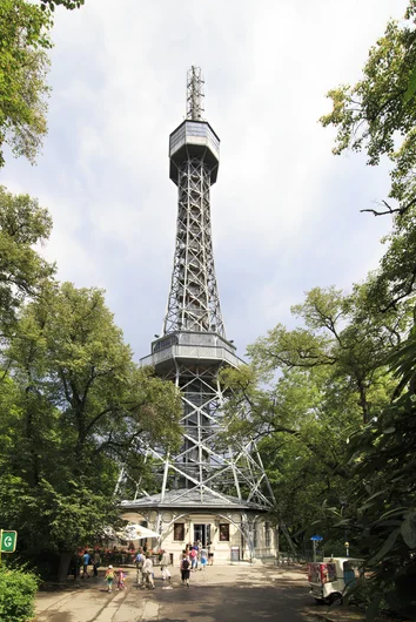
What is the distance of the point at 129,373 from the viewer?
1891cm

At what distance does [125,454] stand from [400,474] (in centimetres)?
1873

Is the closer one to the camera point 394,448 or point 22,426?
point 394,448

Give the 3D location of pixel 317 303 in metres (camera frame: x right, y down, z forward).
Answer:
(4.09, -0.28, 16.98)

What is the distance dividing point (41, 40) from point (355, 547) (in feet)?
29.3

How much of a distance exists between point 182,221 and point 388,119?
45.9m

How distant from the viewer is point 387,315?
1295 cm

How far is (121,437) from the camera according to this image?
2006 centimetres

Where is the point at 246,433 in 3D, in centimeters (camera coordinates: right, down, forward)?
(153, 493, 1815)

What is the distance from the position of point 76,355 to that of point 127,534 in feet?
27.0

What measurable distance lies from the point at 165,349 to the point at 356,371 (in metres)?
27.6

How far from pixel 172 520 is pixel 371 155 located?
26.7 meters

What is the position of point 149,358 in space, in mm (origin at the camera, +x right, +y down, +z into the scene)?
(-5426, 4433, 42014)

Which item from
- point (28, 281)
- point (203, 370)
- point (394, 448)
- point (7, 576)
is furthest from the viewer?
point (203, 370)

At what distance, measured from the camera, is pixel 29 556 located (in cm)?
1778

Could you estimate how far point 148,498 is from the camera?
31563 millimetres

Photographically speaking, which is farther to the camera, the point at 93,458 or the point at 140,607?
the point at 93,458

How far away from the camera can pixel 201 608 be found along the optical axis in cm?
1332

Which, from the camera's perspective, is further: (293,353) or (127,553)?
(127,553)

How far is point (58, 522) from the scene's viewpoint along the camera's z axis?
15.0 m

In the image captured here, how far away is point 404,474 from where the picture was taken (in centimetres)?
307

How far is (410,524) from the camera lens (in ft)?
6.74

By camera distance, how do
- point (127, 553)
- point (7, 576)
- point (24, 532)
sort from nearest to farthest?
point (7, 576) < point (24, 532) < point (127, 553)
